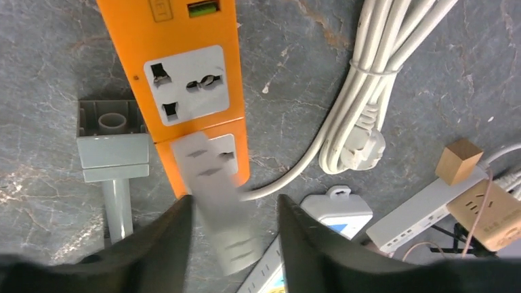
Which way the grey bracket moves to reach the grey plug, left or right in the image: right.
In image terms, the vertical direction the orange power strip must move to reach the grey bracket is down.
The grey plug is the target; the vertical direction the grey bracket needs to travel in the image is down.
